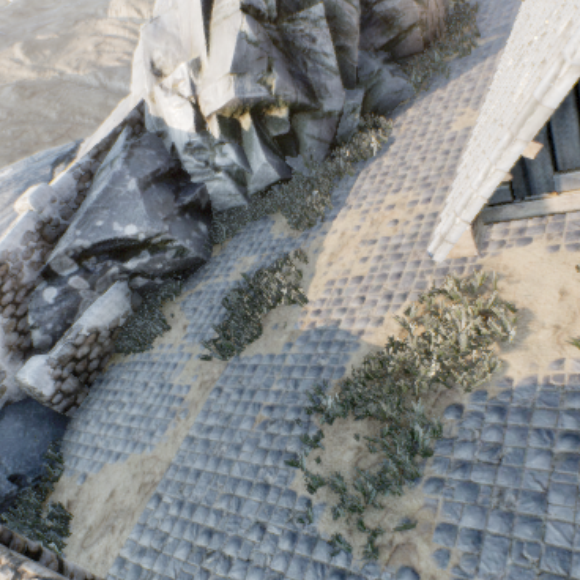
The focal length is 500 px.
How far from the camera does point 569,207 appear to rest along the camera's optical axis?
316cm

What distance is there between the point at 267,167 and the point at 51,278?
18.3 feet

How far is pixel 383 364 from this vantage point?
6877mm

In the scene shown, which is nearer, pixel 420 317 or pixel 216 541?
pixel 216 541

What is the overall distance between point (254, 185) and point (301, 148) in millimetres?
1437

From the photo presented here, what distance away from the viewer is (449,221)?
3.31 m

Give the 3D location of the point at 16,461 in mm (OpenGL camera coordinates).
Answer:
(-5037, -3164, -8832)

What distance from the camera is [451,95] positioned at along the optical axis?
12.3 m

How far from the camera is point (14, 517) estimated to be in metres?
8.10

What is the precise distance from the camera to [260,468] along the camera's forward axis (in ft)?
22.0

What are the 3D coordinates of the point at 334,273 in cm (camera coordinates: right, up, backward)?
(81, 25, -929)

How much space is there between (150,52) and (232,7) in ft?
8.87

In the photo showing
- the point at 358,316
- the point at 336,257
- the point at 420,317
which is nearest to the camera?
the point at 420,317

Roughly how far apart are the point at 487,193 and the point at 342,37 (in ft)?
37.2

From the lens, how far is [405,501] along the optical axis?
213 inches

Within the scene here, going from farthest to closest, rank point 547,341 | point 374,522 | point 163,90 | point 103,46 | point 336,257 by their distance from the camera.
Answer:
point 103,46 → point 163,90 → point 336,257 → point 547,341 → point 374,522

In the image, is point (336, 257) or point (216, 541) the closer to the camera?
point (216, 541)

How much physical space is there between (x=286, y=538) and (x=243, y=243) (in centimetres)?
745

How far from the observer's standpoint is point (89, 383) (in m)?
10.5

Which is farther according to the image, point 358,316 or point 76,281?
point 76,281

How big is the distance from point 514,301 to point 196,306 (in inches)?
253

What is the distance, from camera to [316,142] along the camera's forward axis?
1273 cm

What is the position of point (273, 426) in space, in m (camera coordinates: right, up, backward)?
(-0.24, -2.02, -7.18)
